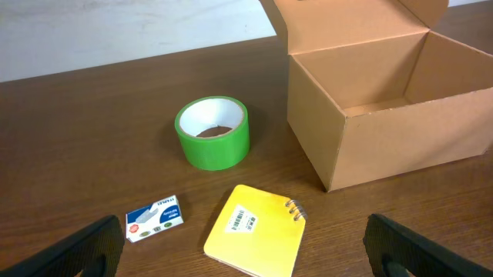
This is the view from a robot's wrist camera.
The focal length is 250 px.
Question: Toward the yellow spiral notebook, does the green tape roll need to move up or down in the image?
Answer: down

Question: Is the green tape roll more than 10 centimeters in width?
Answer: Nope

